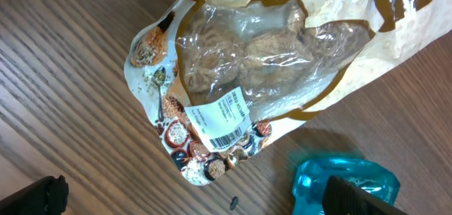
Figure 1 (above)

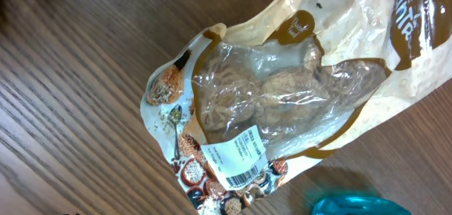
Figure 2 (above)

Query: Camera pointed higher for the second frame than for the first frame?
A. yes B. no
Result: A
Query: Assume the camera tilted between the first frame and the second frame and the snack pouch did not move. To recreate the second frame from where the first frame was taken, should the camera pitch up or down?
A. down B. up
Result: B
